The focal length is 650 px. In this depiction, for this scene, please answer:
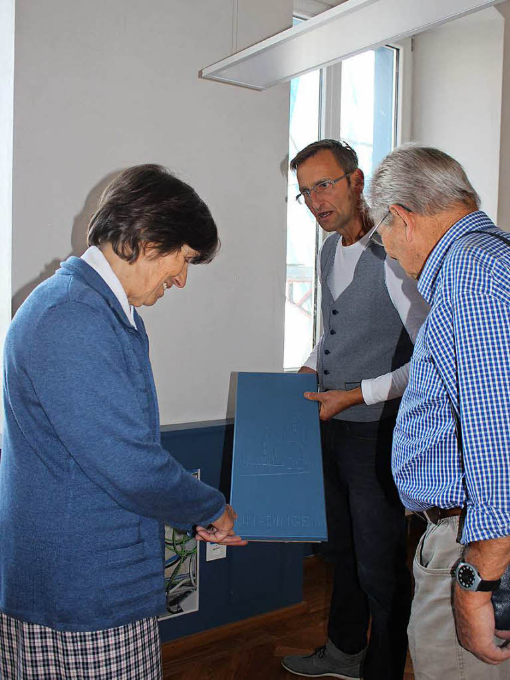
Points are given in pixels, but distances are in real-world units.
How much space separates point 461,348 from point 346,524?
51.8 inches

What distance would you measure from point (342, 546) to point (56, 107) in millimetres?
1793

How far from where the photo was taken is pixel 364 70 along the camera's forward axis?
143 inches

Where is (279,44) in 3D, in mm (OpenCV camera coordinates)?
(66, -797, 1735)

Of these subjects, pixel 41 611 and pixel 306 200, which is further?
pixel 306 200

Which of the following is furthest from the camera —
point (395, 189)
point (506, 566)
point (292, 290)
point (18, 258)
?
point (292, 290)

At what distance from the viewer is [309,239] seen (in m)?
3.49

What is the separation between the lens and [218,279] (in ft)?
8.61

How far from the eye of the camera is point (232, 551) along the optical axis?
2.61 metres

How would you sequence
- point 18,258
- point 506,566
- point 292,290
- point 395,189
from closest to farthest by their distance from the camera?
point 506,566 < point 395,189 < point 18,258 < point 292,290

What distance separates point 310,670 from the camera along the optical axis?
2340 mm

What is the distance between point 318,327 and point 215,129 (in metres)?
1.31

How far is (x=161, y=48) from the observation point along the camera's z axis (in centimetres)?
239

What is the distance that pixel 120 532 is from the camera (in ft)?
3.93

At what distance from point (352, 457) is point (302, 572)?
106 centimetres

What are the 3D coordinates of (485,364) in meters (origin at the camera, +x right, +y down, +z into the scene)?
(0.39, 0.04, 1.09)

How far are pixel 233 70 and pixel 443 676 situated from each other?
1763 mm

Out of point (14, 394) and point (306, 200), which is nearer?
point (14, 394)

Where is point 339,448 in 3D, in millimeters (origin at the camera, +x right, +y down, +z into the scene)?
(278, 358, 2127)

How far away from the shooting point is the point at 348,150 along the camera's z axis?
2.21m

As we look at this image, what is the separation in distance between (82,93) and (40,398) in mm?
1463

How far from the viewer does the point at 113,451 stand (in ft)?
3.70

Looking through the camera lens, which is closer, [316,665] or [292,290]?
[316,665]
